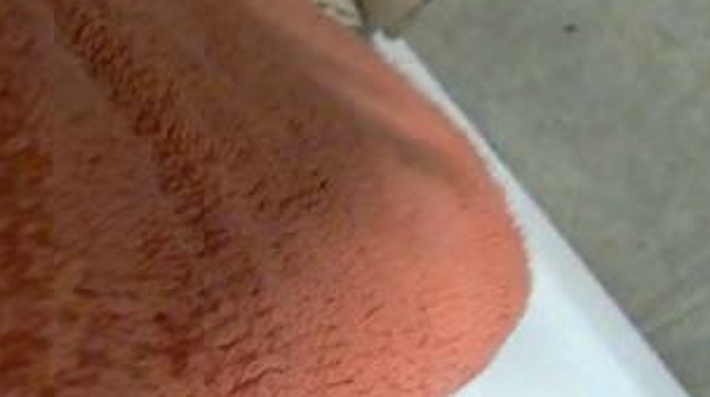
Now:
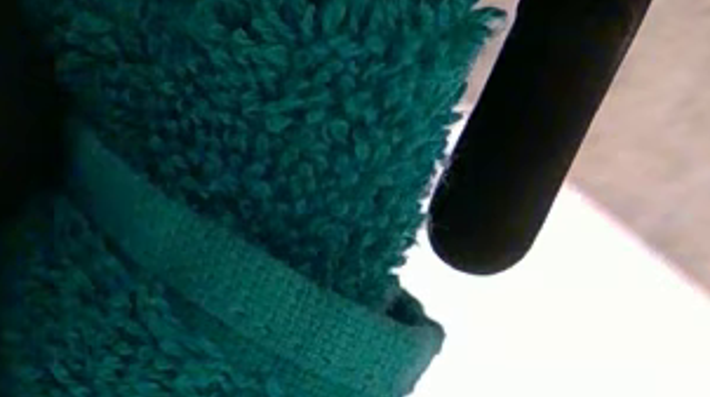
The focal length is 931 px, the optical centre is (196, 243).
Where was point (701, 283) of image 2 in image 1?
out of view
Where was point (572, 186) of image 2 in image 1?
out of view
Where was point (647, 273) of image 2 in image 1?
out of view
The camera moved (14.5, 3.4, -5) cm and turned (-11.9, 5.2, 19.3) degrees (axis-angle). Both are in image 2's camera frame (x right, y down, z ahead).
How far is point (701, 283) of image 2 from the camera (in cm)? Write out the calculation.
In image 1: out of view, so can't triangulate
Depth by eye ~ 60.3 cm
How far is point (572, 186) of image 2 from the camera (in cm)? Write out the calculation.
In image 1: out of view, so can't triangulate
Depth by eye ~ 63.3 cm
